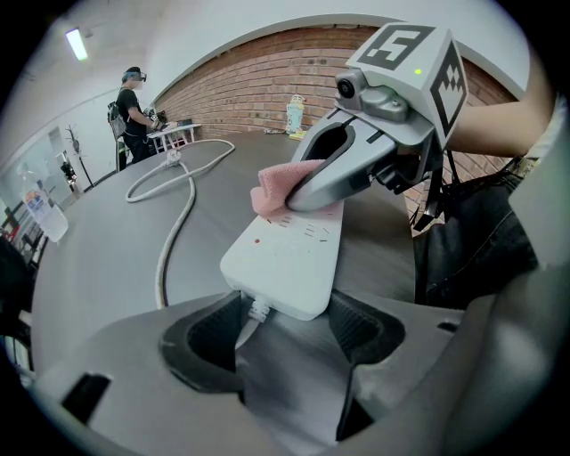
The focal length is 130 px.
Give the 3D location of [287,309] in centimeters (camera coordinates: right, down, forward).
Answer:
(0.1, 5.8, 8.5)

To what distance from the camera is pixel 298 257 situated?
0.102 meters

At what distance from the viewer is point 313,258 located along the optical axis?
0.338 ft

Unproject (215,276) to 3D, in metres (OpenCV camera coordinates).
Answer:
(-0.065, 0.046, 0.112)

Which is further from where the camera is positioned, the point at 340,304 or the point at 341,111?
the point at 341,111

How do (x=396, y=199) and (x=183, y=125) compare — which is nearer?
(x=396, y=199)

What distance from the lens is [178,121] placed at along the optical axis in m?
1.273

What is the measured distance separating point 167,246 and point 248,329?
0.402 feet

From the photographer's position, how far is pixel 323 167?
105mm

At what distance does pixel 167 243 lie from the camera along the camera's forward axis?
0.123m

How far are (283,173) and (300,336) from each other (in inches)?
4.98

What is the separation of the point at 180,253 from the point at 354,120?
0.215m

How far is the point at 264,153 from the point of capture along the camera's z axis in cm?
37.2

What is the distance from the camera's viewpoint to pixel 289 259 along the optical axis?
0.329ft

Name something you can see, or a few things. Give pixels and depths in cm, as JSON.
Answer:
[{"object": "cloth", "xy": [273, 189], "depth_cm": 10.3}]

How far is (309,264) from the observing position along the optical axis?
99 mm

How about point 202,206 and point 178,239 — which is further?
point 202,206

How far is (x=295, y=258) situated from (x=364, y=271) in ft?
0.277
